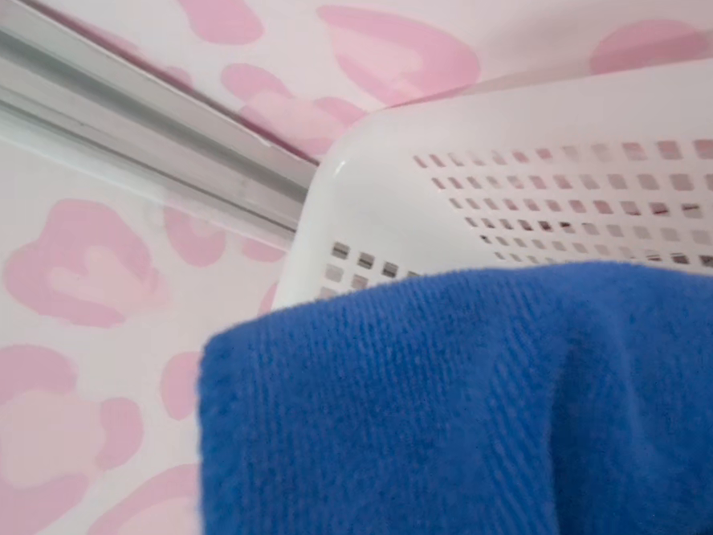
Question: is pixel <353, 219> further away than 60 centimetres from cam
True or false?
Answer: False.

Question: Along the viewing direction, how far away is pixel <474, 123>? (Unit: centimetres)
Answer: 19.9

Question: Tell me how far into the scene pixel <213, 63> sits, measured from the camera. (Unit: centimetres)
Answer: 23.9

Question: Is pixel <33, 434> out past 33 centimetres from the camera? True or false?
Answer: False.

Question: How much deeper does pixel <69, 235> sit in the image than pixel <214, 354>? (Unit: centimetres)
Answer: 17.4

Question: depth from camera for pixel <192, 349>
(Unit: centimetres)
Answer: 28.8

